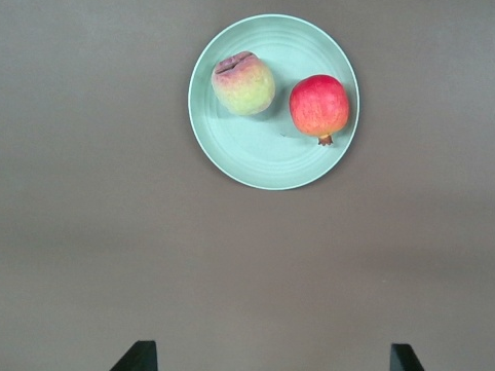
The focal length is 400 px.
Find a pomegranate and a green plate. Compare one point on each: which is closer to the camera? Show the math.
Pomegranate: at (317, 99), depth ≈ 47.4 cm
Green plate: at (261, 150), depth ≈ 56.0 cm
Compare the depths: 47.4 < 56.0
Closer: pomegranate
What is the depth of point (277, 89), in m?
0.539
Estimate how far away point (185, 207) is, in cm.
58.4
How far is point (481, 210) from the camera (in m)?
0.595
